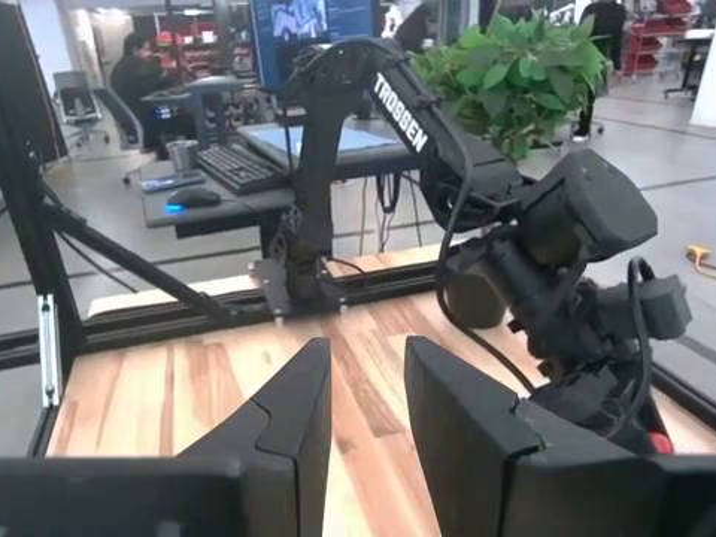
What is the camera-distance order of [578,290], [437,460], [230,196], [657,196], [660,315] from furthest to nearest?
1. [657,196]
2. [230,196]
3. [578,290]
4. [660,315]
5. [437,460]

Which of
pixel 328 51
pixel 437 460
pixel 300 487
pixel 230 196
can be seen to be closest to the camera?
pixel 300 487

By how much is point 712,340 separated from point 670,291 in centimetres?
231.9

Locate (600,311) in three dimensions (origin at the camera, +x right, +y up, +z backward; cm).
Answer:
(18.1, -3.2, -37.7)

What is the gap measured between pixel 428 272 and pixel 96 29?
502.6 centimetres

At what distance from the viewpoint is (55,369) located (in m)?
0.612

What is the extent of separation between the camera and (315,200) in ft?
2.247

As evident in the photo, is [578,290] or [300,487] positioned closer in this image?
[300,487]

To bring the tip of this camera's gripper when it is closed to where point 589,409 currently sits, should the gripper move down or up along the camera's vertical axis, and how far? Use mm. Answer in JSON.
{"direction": "down", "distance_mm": 73}

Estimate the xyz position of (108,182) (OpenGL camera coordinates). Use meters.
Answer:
(-2.527, 0.867, -4.713)

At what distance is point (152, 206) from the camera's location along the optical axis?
1.106m

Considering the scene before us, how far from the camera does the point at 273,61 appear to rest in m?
1.412

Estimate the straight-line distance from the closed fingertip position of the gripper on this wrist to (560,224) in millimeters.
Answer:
282

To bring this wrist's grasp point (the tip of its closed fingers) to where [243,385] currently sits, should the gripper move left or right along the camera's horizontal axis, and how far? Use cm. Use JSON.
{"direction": "left", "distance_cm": 15.5}

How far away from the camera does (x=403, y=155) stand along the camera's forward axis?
1240 millimetres

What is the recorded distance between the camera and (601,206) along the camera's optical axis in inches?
13.09

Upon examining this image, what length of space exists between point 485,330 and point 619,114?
21.065ft

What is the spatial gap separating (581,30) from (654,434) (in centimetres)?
45.4

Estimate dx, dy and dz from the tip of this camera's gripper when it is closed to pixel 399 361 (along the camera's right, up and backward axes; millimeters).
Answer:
(53, -110, -569)

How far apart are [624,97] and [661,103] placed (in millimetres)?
460

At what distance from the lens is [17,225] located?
23.27 inches

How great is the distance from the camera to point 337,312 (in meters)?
0.802

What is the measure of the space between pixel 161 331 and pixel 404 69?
51.9 cm

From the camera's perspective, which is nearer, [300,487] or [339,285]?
[300,487]

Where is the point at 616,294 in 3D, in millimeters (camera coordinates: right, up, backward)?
(190, -19, -370)

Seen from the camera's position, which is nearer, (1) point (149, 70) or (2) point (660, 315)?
(2) point (660, 315)

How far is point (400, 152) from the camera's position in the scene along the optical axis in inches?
48.62
